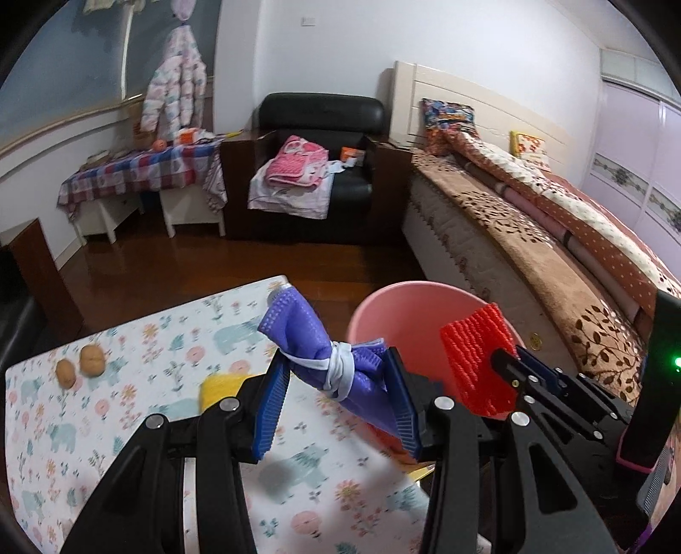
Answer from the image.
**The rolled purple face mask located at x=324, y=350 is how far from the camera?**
Relative to the camera, the rolled purple face mask located at x=324, y=350 sits at a depth of 0.107m.

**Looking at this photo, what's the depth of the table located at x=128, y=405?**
The estimated depth of the table located at x=128, y=405 from the camera is 0.191m.

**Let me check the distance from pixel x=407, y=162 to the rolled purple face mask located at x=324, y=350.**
Measured in 3D, the distance from pixel x=407, y=162 to the rolled purple face mask located at x=324, y=350 is 1.204m.

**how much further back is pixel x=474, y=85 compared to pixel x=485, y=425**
How much farther pixel x=474, y=85 is than pixel x=485, y=425 from the camera: 1.170m.

